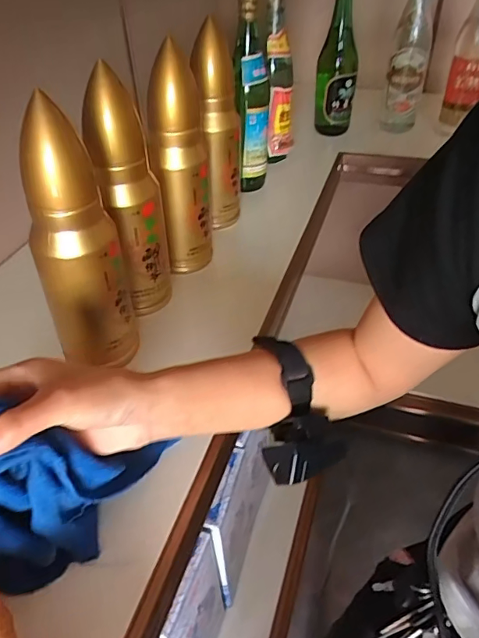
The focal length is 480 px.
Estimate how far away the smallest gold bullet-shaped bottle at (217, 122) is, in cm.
61.5
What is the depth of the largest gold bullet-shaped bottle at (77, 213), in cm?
41.7
